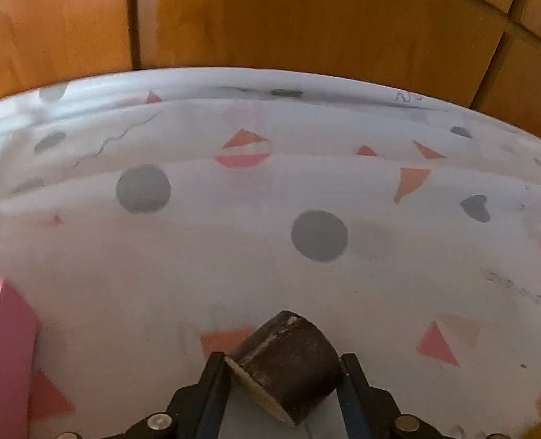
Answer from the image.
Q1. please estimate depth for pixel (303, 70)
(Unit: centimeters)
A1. 29.2

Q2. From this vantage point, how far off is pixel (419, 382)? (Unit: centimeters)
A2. 12.1

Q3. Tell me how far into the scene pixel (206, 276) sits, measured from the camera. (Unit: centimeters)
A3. 14.5

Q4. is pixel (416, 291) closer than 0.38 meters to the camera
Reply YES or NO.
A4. YES

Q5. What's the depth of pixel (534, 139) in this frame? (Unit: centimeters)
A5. 33.1

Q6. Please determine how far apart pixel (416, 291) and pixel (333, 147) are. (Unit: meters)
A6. 0.121

